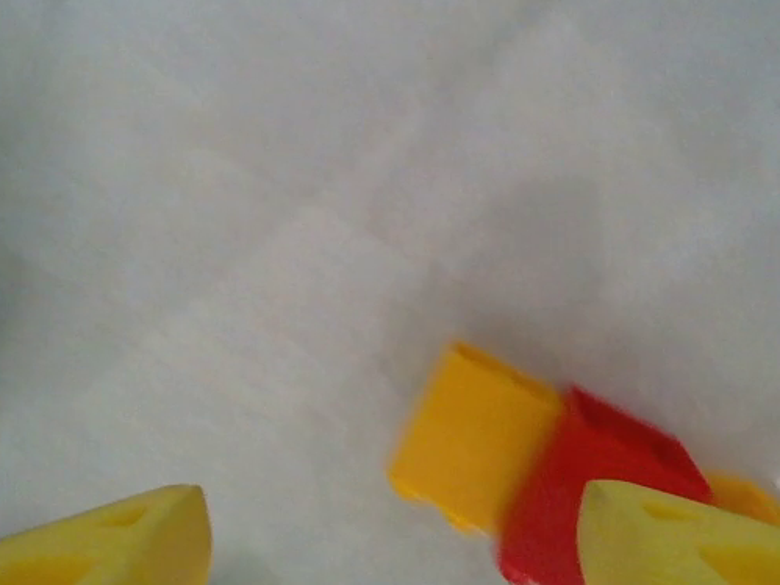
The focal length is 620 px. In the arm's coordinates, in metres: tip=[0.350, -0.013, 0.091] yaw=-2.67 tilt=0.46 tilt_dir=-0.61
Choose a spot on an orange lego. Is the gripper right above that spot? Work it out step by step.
Orange lego: pixel (475, 430)
Going straight down, the gripper lands at: (448, 411)
Gap right in the picture ≈ 0.007 m
Gap up in the picture ≈ -0.005 m
Picture right, in the arm's axes = (cos(yaw), sin(yaw)) = (cos(-2.67), sin(-2.67)) = (-0.891, -0.454)
Picture up, in the arm's axes = (-sin(yaw), cos(yaw)) = (0.454, -0.891)
Move = gap right × picture right + gap up × picture up = 0.007 × (-0.891, -0.454) + (-0.005) × (0.454, -0.891) = (-0.009, 0.001) m
Goal = tip + move = (0.350, -0.013) + (-0.009, 0.001) = (0.341, -0.012) m
Length of the move = √((-0.009)² + 0.001²) = 0.009 m
Lined up (within 0.02 m)? 0.009 < 0.02, so yes
